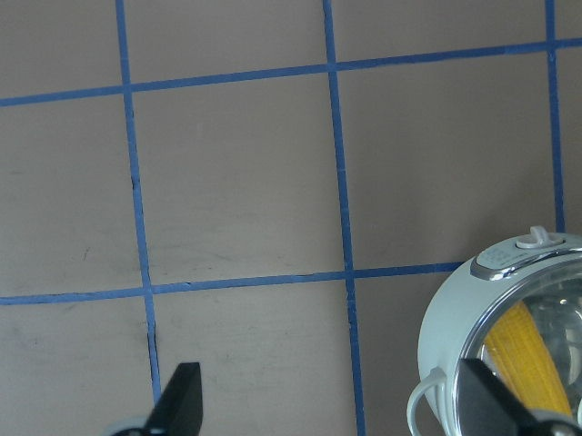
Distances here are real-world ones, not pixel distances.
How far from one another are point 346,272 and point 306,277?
0.047m

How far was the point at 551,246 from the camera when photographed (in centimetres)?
37.6

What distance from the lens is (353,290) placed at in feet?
1.607

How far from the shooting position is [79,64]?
1.626 feet

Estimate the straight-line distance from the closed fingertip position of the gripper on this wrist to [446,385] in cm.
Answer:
25.4

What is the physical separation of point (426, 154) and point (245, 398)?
35.5 centimetres

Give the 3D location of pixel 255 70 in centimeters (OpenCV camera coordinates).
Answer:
(-4.6, -17.0, 48.5)

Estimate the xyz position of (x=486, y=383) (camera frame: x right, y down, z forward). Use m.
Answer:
(0.057, 0.050, 0.125)

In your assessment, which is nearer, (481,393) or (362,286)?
(481,393)

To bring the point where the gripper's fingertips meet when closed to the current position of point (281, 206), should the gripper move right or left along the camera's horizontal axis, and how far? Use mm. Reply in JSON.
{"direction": "left", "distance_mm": 28}

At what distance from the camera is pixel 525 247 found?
389mm

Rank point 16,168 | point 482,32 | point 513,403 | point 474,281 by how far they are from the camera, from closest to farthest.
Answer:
point 513,403
point 474,281
point 482,32
point 16,168

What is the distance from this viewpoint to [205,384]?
1.653 feet

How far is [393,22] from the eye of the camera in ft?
1.557

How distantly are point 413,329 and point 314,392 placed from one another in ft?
0.455

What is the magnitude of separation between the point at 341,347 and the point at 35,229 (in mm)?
393

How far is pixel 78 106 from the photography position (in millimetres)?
498

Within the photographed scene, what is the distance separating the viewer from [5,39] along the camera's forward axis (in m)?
0.499

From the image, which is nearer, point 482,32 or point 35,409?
point 482,32

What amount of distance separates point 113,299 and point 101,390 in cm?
11.4

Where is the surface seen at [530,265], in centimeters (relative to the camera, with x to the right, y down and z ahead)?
(20.3, 4.2, 36.1)

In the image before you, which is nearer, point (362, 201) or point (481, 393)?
point (481, 393)

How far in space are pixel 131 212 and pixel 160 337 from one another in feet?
0.506

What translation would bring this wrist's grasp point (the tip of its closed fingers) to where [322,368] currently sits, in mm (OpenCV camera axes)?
(20, 120, 335)

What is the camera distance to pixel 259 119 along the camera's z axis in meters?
0.487

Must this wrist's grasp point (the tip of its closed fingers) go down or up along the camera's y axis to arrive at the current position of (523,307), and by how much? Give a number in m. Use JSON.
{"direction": "down", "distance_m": 0.026}

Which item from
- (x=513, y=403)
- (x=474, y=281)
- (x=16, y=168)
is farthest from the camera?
(x=16, y=168)
